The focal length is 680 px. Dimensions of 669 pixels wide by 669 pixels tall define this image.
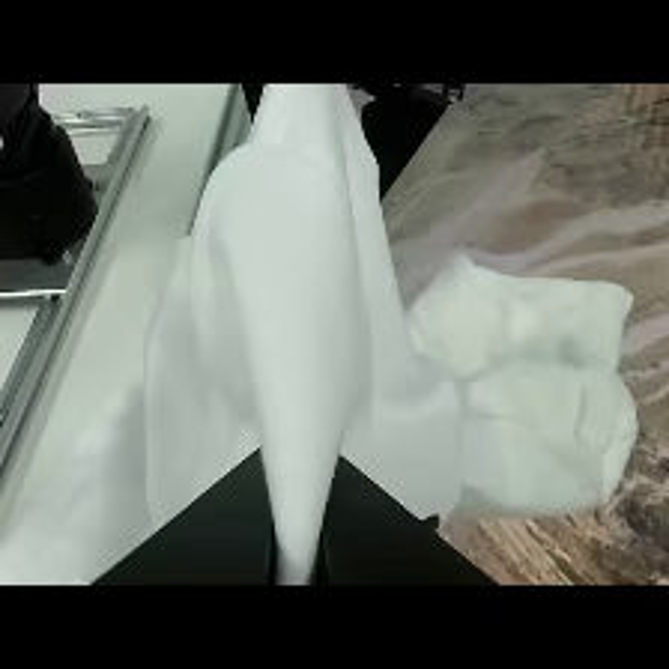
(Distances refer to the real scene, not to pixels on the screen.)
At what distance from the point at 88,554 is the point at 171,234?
315mm

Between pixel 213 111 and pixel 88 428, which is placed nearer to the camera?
pixel 88 428

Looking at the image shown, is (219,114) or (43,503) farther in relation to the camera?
(219,114)

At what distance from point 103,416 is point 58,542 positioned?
3.85 inches

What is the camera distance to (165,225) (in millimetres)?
633

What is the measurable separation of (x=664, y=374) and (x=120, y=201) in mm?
500

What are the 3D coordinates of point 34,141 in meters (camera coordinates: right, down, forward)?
(-0.209, -0.186, 0.559)

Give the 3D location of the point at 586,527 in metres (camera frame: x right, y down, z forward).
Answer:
(0.154, 0.082, 0.358)

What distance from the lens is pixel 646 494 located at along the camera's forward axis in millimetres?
364

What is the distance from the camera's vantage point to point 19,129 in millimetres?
545

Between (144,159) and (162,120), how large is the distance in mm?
83

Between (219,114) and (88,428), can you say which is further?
(219,114)

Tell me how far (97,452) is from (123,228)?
260mm

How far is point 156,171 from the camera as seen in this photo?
0.70 m

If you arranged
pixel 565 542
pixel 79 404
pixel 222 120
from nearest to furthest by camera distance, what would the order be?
pixel 565 542 → pixel 79 404 → pixel 222 120

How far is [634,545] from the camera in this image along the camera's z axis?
34.8cm

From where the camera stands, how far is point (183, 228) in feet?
2.05

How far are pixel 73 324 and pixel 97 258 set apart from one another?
0.275 ft

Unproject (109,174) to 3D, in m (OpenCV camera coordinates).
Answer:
(-0.185, -0.197, 0.693)

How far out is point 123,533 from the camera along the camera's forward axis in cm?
41.7

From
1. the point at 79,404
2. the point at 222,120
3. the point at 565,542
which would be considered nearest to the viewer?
the point at 565,542

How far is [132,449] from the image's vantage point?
1.515ft

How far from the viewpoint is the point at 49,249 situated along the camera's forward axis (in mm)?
590
